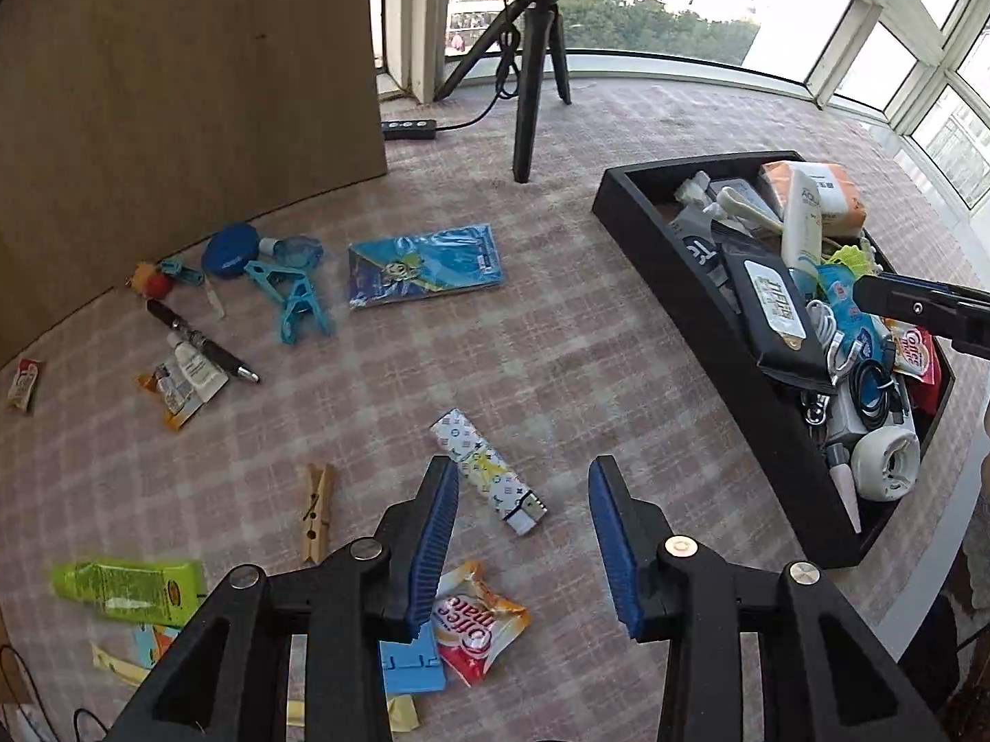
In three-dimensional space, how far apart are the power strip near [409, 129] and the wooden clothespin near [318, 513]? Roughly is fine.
34 cm
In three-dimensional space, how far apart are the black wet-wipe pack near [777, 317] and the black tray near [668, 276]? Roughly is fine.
9 cm
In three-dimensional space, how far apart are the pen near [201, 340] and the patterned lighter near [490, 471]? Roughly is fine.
22 cm
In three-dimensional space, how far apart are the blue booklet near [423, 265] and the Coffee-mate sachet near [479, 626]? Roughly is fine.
24 cm
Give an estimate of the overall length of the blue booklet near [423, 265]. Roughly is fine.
11 cm
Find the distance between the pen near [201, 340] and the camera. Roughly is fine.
23 cm
